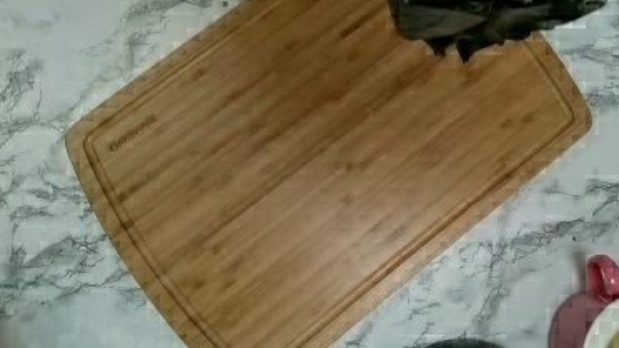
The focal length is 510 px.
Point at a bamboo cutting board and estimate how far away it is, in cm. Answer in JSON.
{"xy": [316, 165], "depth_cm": 46.0}
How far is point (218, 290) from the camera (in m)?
0.443
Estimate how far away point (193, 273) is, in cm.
44.5
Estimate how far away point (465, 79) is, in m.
0.475
